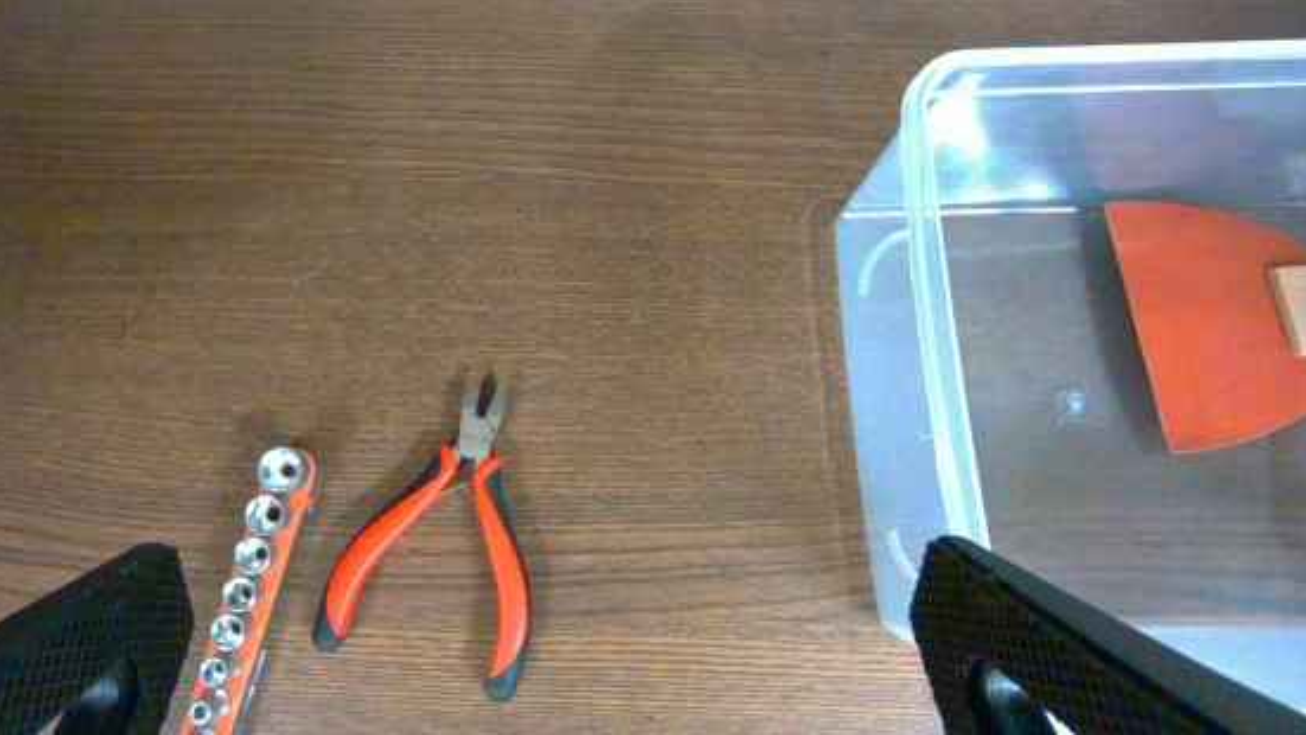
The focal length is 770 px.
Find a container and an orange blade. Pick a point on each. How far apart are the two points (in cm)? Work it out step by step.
Container: at (1010, 442), depth ≈ 29.0 cm
Orange blade: at (1231, 382), depth ≈ 28.2 cm
Difference across the image ≈ 8.1 cm
Depth difference = 29.0 − 28.2 = 0.8 cm
Total distance = √(difference across the image² + depth difference²) = √(8.1² + 0.8²) = 8.1 cm
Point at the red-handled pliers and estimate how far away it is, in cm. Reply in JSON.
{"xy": [468, 451], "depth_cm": 28.2}
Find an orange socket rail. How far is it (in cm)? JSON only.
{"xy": [231, 667], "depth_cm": 26.1}
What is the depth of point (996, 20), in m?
0.34
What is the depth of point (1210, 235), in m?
0.29
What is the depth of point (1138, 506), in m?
0.28
